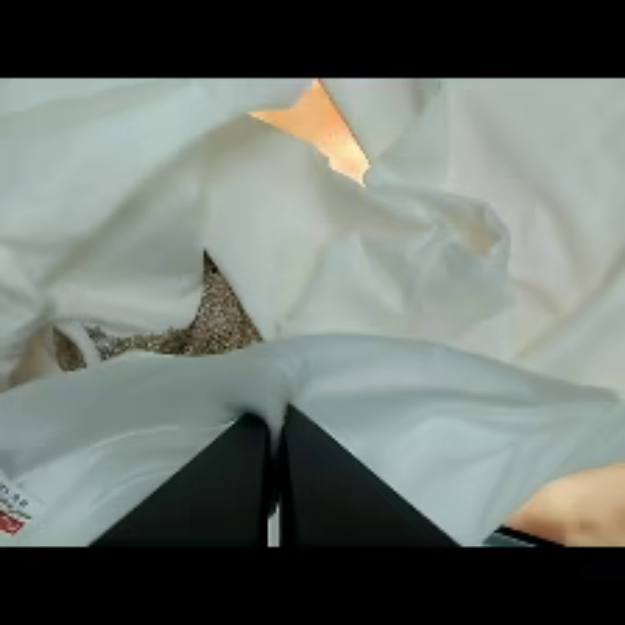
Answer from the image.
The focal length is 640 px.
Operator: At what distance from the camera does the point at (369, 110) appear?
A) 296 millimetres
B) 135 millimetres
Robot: A
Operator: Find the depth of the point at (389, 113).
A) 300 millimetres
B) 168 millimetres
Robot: A
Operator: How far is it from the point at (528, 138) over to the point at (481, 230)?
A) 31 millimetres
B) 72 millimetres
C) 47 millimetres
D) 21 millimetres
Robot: C
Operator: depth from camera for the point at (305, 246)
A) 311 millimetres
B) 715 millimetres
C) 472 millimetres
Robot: A
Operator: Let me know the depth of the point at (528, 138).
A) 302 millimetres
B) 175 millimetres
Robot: A
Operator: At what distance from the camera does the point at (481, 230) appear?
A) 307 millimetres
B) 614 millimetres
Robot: A
